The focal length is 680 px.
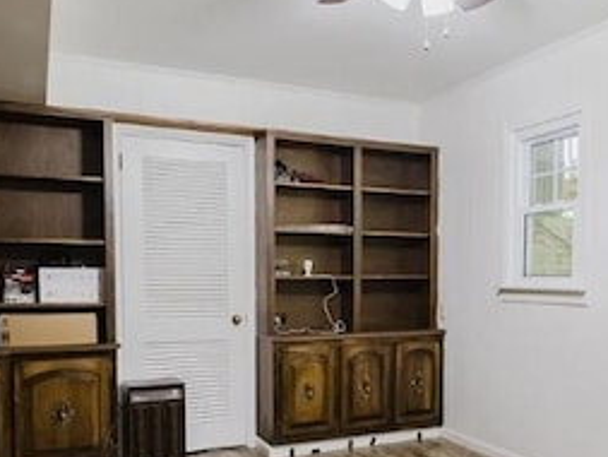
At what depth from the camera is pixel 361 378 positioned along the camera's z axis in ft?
15.7

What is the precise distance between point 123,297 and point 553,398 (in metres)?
2.82

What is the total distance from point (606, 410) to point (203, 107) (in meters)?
3.31

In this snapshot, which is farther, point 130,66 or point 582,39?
point 130,66

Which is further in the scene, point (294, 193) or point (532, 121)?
point (294, 193)

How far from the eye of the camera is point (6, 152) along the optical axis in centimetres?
453

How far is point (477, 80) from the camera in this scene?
15.7 feet

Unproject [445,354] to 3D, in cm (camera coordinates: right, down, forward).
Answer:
(110, 97, 503)

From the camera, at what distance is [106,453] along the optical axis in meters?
4.18

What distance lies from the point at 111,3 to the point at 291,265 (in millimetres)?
2118

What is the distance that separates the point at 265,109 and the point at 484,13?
1.95 m

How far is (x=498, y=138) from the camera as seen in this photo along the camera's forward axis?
14.8ft

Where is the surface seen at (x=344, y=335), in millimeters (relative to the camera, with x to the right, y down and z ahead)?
(305, 770, 4763)

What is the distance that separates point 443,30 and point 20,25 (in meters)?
2.08

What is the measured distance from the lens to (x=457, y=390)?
484 cm

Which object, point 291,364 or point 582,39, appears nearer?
point 582,39

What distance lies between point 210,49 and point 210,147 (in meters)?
0.74

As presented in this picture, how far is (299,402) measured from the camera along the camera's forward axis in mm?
4598

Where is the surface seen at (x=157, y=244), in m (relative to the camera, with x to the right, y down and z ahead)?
(-0.94, 0.13, 4.73)

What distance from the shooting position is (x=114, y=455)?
420 centimetres

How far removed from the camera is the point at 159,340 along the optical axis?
468 cm
